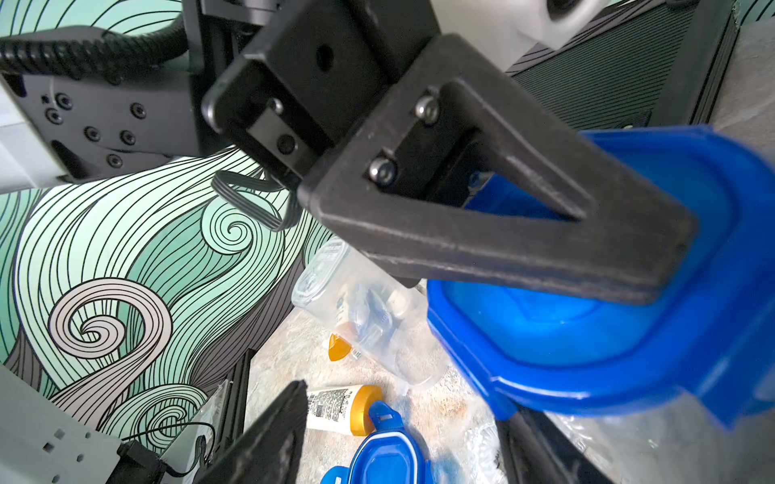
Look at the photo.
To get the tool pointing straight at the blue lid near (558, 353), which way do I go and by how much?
3.9 centimeters right, 3.6 centimeters up
